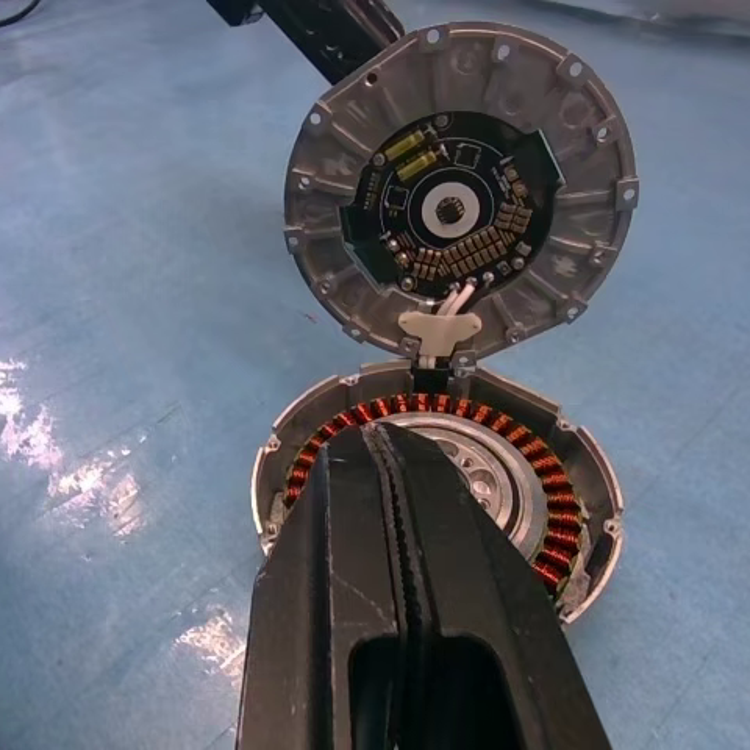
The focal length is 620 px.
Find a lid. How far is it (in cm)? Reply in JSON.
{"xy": [464, 186], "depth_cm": 17.2}
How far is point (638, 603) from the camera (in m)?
0.17
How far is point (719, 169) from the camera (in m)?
0.34
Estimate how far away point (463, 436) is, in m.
0.18
